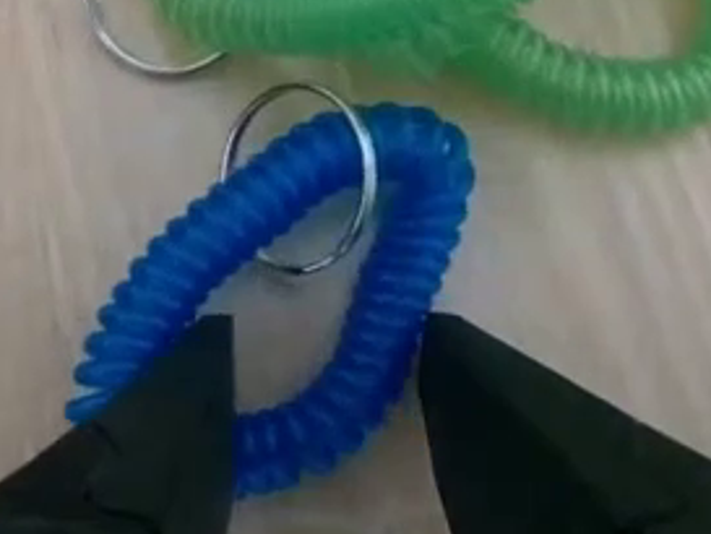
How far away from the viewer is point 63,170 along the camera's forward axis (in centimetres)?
10.6

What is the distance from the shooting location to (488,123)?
11.2 cm

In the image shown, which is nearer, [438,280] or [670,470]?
[670,470]

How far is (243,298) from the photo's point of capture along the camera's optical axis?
4.28 inches

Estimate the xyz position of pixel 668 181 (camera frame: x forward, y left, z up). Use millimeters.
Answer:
(112, -39, 11)

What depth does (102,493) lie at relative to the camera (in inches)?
2.43

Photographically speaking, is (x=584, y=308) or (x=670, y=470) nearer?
(x=670, y=470)

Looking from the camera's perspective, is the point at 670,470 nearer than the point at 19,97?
Yes

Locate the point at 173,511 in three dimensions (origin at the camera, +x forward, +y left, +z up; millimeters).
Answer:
(64, 14, -19)

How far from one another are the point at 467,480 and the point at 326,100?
0.170 ft

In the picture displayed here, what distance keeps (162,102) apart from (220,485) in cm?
5.1

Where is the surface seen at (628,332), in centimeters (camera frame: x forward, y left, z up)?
(10.9, -3.3, -0.8)

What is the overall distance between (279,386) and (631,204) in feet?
0.164

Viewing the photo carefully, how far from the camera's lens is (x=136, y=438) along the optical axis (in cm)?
7.0

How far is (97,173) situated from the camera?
0.351 ft

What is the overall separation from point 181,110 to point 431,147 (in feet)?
0.109

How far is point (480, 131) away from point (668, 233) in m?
0.026

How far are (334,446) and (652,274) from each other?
0.147 ft

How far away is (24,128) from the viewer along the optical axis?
0.106m

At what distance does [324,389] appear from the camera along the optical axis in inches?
4.02

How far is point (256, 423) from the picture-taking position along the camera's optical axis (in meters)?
0.101
